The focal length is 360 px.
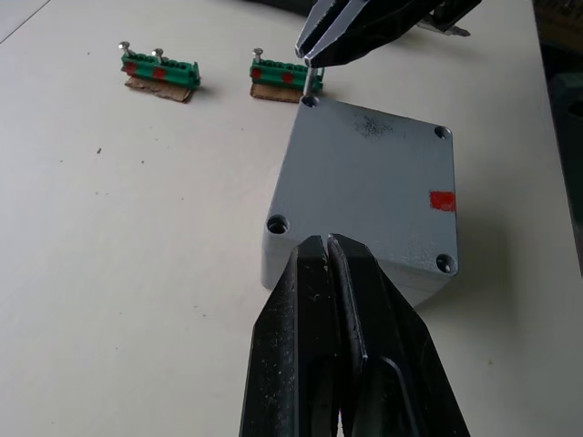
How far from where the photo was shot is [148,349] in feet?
0.518

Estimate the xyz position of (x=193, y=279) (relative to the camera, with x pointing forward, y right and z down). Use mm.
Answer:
(176, -48, 30)

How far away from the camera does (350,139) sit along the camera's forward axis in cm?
15.6

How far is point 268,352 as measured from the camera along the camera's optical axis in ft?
0.200

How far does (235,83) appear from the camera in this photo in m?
0.247

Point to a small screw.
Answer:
(310, 82)

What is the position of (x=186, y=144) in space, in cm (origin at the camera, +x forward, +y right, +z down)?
(21.6, -6.4, -4.3)

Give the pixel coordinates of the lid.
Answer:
(373, 182)

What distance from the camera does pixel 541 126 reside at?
26.0 centimetres

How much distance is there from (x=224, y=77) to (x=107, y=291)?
15.9cm

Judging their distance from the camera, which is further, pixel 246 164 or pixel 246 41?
pixel 246 41

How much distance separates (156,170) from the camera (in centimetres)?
20.4

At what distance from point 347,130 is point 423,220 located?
0.166 ft

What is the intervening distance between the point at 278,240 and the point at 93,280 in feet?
0.325

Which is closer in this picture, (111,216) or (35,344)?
(35,344)

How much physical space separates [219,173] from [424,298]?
0.128 meters

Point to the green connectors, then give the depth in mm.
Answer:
[157,72], 226 mm

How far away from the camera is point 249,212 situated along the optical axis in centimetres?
19.8

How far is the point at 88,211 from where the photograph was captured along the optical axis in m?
0.186

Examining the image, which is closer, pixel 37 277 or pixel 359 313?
pixel 359 313
